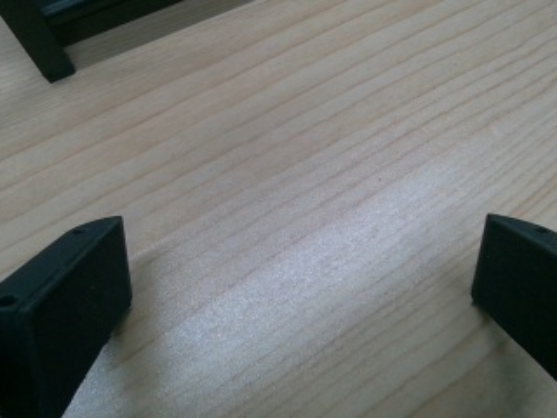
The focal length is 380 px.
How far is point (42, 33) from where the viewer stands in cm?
12.7

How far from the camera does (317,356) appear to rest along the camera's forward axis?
99 mm

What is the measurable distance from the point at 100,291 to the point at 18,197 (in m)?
0.068

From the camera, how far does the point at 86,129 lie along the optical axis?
0.435 feet

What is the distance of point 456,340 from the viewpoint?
0.337 feet

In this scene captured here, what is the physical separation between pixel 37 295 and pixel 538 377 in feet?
0.381

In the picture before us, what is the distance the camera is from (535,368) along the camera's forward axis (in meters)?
0.100

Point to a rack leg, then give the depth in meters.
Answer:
(42, 44), 0.130 meters

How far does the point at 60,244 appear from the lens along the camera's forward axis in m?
0.074

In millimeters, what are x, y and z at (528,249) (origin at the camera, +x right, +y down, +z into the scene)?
(50, 8, 77)

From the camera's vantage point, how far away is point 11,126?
13.3 centimetres

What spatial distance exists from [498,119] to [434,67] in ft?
0.106

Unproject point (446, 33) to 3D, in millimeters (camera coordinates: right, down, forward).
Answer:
(71, -74, 162)

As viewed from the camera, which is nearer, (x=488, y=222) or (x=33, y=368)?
(x=33, y=368)

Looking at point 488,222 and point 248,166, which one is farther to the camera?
point 248,166

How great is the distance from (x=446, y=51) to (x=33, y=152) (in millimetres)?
163

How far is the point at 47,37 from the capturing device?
0.423 feet

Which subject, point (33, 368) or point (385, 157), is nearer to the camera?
point (33, 368)
